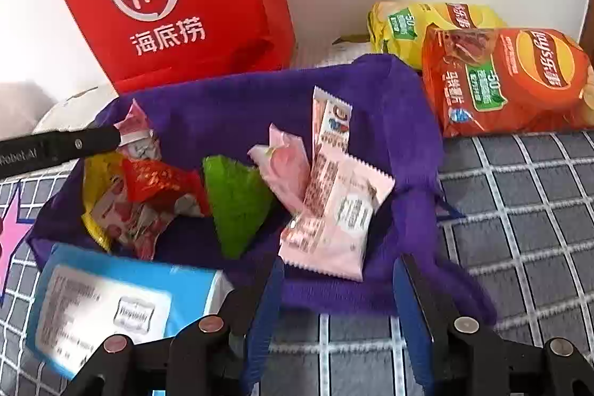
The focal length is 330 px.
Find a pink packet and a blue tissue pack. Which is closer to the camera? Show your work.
Pink packet: pixel (337, 216), depth ~ 19.5 cm
Blue tissue pack: pixel (118, 306), depth ~ 13.9 cm
Compare the depths: 13.9 < 19.5
Closer: blue tissue pack
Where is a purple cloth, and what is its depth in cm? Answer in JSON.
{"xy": [247, 104], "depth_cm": 30.8}
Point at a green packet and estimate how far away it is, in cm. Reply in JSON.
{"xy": [237, 205], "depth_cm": 20.1}
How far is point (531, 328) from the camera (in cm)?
16.0
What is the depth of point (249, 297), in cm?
8.8
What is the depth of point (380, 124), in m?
0.27
